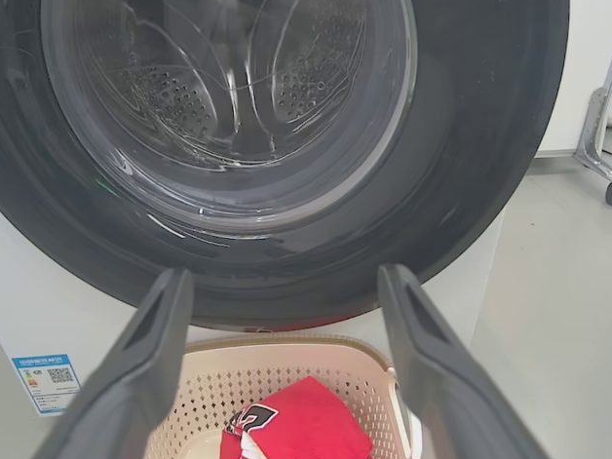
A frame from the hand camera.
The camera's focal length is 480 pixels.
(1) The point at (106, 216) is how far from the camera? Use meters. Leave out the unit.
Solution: 0.439
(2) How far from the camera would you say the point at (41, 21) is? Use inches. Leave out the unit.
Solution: 15.0
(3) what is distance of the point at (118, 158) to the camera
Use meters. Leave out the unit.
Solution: 0.445
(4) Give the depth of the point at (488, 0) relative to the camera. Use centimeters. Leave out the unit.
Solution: 32.3
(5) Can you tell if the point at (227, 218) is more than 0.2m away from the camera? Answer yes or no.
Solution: Yes.
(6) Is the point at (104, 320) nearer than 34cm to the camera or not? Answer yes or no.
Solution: No.
